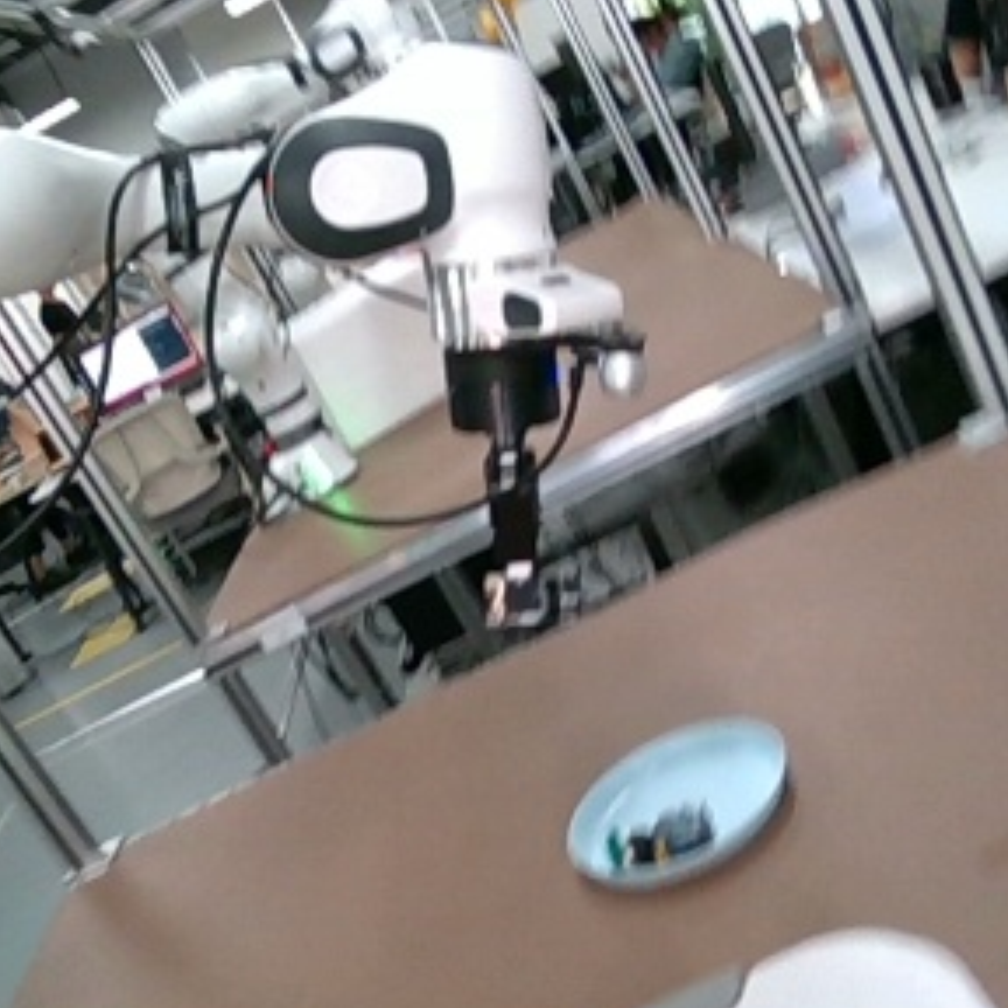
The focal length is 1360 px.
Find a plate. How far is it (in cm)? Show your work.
Pixel: (722, 768)
Edge pixels: (572, 859), (785, 753)
Apparent span = sqrt((785 - 572)^2 + (859 - 753)^2) = 238 px
Real span ≈ 18.6 cm
Distance = focal length * real span / apparent span = 1360 * 18.6 / 238 = 106.3 cm
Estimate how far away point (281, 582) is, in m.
2.313
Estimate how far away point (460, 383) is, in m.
0.842
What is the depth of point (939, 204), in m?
1.335
